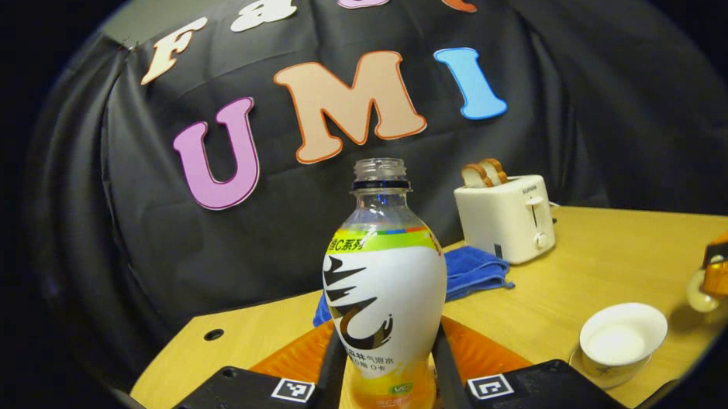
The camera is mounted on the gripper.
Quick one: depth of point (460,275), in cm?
37.0

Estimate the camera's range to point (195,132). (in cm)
54.4

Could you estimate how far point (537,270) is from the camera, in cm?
32.6

